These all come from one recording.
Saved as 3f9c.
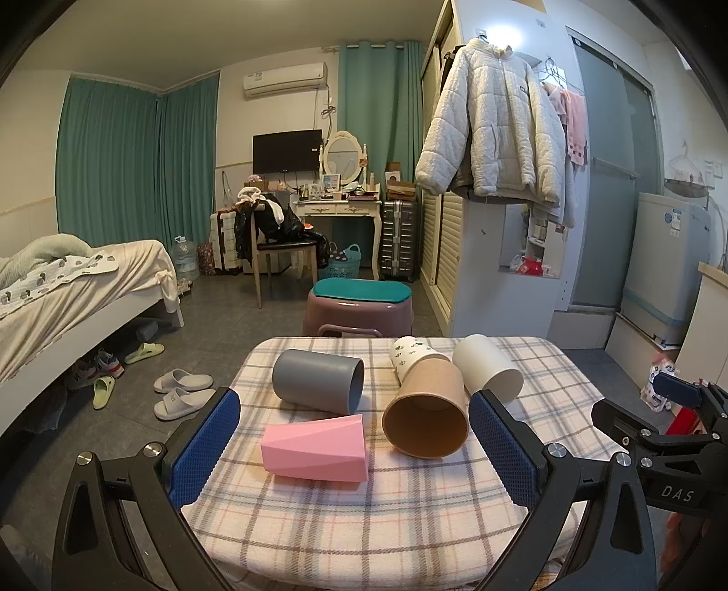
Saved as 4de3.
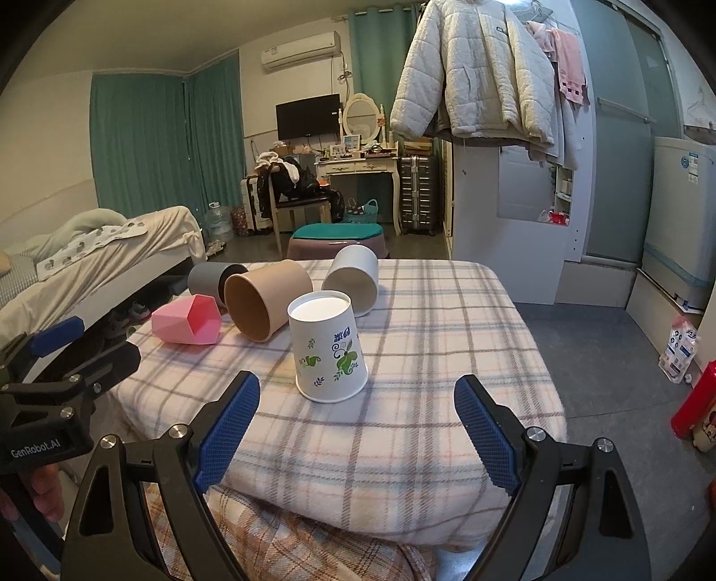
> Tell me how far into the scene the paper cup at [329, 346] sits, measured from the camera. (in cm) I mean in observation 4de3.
21.7 cm
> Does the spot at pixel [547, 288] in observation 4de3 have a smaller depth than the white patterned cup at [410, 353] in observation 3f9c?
No
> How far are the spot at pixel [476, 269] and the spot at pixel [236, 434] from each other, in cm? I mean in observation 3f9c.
122.8 cm
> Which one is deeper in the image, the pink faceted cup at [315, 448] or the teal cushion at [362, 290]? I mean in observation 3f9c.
The teal cushion
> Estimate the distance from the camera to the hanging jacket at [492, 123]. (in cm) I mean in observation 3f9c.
79.0 cm
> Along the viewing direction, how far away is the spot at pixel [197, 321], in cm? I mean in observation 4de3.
31.6 cm
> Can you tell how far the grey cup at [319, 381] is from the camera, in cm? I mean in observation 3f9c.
31.2 cm
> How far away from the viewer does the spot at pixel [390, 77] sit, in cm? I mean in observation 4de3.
206.1 cm
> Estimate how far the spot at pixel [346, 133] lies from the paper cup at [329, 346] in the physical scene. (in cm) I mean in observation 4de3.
277.7 cm
